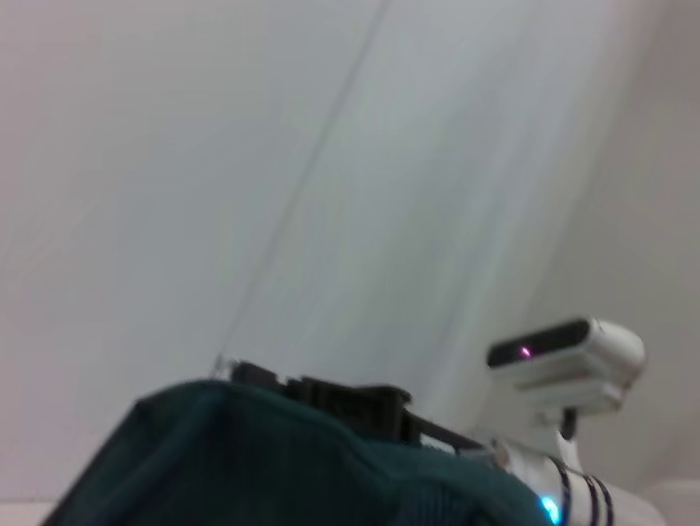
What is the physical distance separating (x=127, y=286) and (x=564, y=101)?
3.151 feet

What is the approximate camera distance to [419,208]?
3.195ft

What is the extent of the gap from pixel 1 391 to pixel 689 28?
168.4 cm

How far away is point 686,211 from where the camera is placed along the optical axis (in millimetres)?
1712

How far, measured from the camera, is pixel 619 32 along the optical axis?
1.45 meters

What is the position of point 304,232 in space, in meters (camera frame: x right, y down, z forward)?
(-0.044, -0.029, 0.756)

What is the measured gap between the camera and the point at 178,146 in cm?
56.4

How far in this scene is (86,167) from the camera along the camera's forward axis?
1.640 feet

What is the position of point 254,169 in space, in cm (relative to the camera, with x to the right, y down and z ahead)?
(-8.0, -7.8, 65.0)

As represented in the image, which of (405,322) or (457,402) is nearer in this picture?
(405,322)

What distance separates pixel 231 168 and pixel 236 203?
0.114 ft

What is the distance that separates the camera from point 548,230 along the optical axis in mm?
1548

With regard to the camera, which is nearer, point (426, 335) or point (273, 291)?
point (273, 291)

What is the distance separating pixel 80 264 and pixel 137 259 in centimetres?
5.3

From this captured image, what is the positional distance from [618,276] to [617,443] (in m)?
0.36

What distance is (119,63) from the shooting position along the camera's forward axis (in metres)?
0.49

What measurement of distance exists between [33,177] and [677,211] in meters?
1.54

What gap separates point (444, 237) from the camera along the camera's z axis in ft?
3.57

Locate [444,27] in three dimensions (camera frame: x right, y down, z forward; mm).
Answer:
(101, -254, 846)

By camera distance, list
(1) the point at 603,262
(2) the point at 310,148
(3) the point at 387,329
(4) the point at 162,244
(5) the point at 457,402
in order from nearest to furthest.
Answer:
(4) the point at 162,244
(2) the point at 310,148
(3) the point at 387,329
(5) the point at 457,402
(1) the point at 603,262

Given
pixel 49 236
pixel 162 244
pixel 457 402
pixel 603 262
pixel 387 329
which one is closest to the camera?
pixel 49 236

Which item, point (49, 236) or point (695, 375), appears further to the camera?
point (695, 375)

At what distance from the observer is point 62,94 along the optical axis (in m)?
0.47
